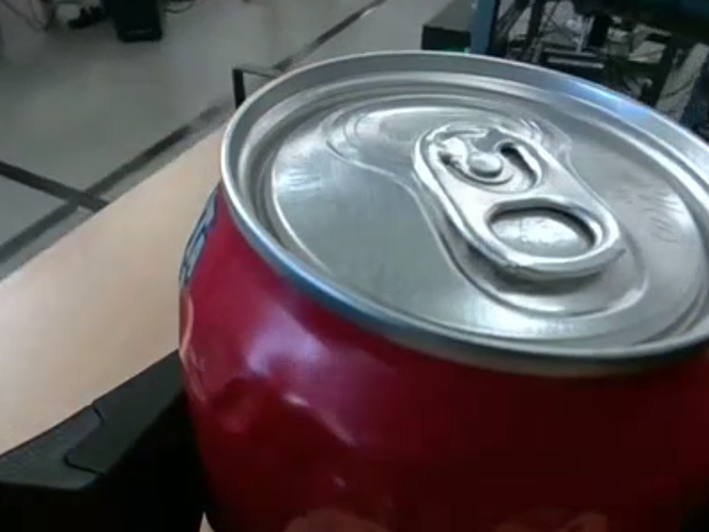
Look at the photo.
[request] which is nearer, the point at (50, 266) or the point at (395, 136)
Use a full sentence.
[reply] Of the two, the point at (50, 266) and the point at (395, 136), the one nearest the camera is the point at (395, 136).
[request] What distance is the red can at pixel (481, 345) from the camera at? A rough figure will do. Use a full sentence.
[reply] The estimated depth of the red can at pixel (481, 345) from the camera is 5 centimetres.
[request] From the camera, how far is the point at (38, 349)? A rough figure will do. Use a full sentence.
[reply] The distance from the camera to the point at (38, 349) is 24 centimetres.
